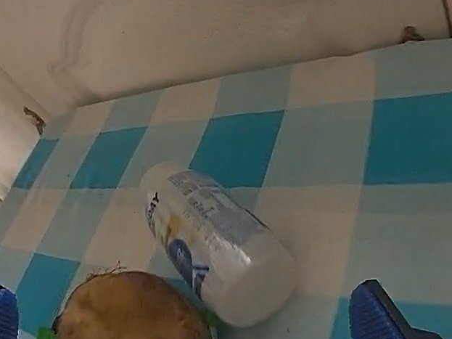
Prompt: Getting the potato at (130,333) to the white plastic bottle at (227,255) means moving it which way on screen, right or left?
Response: right

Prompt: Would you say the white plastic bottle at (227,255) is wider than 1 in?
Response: yes

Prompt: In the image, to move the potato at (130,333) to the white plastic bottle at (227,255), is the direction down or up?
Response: up

